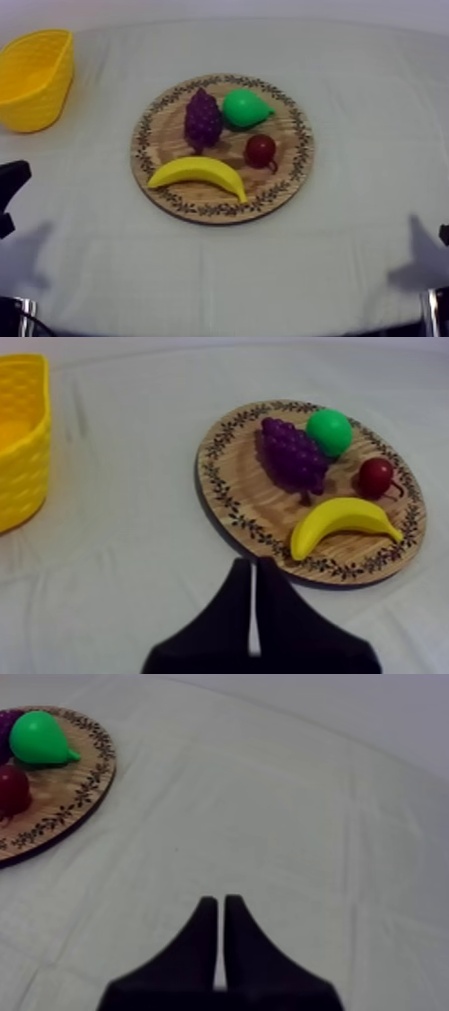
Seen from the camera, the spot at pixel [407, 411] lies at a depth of 25.2in.
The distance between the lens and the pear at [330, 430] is 17.8in.
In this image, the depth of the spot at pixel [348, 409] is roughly 23.5in.
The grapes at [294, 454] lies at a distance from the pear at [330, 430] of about 3.2in.
